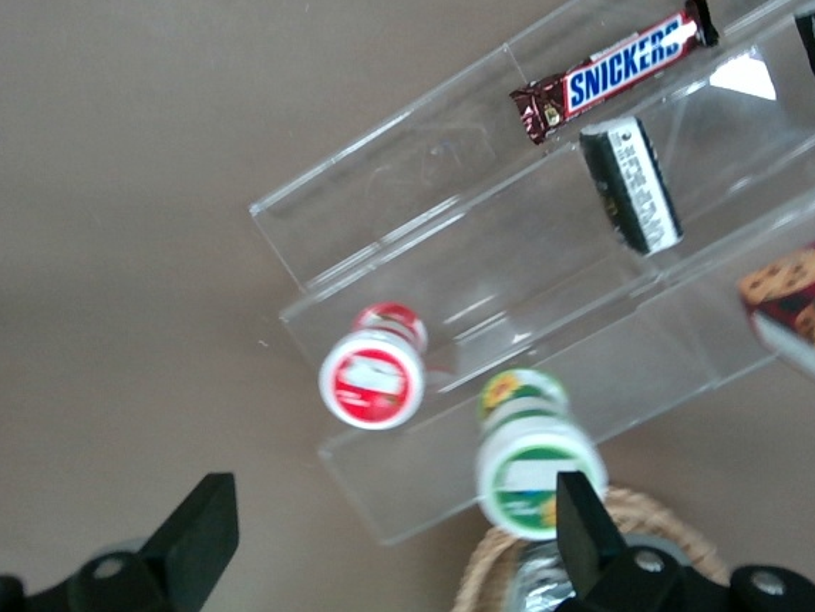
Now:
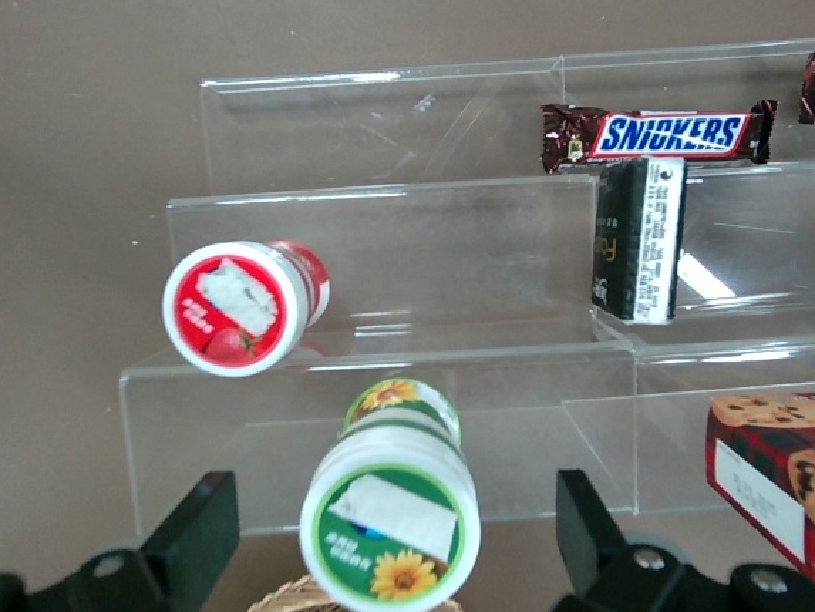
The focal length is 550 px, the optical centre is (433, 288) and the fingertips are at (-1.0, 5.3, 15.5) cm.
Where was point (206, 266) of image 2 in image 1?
[342, 365]
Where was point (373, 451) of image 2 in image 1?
[508, 446]
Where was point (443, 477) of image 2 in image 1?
[557, 442]
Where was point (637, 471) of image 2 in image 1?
[706, 355]
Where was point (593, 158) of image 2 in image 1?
[570, 116]
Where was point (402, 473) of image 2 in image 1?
[532, 451]
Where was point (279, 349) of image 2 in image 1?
[414, 394]
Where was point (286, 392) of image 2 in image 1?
[432, 412]
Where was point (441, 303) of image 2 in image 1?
[506, 294]
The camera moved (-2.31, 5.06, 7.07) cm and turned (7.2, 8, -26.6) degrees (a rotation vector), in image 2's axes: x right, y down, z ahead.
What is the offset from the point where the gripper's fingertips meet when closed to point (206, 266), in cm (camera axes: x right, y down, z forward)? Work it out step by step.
Match in image 1: (342, 365)
Lens distortion: small
Without the rotation = (342, 365) rotated by (-7.2, -8, 26.6) degrees = (217, 368)
Disparity in y = 368 − 266 = 102 px
Pixels from centre = 368 − 288 = 80 px
Depth = (focal length × move down − pixels from centre × move ahead) / disparity = (550 × 5.06 − 80 × 7.07) / 102 = (2783 − 565.6) / 102 = 2217.4 / 102 = 21.7 cm
Right of the camera = (x − centre x) × depth / focal length = (206 − 433) × 21.7 / 550 = -9.0 cm
Down from the camera = (y − centre y) × depth / focal length = (266 − 288) × 21.7 / 550 = -0.9 cm
From the fingertips = (right, down, depth) − fingertips = (-9.0, -0.9, 21.7) − (-1.0, 5.3, 15.5) = (-8.0, -6.2, 6.2) cm
Between the fingers? no
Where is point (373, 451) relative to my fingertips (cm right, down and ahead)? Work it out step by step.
Match in image 1: (508, 446)
Lens distortion: small
Without the rotation = (508, 446) rotated by (-7.2, -8, 26.6) degrees = (337, 522)
Disparity in y = 522 − 451 = 71 px
Pixels from centre = 522 − 288 = 234 px
Depth = (focal length × move down − pixels from centre × move ahead) / disparity = (550 × 5.06 − 234 × 7.07) / 71 = (2783 − 1654.38) / 71 = 1128.62 / 71 = 15.9 cm
Right of the camera = (x − centre x) × depth / focal length = (373 − 433) × 15.9 / 550 = -1.7 cm
Down from the camera = (y − centre y) × depth / focal length = (451 − 288) × 15.9 / 550 = 4.7 cm
From the fingertips = (right, down, depth) − fingertips = (-1.7, 4.7, 15.9) − (-1.0, 5.3, 15.5) = (-0.7, -0.6, 0.4) cm
Between the fingers? yes
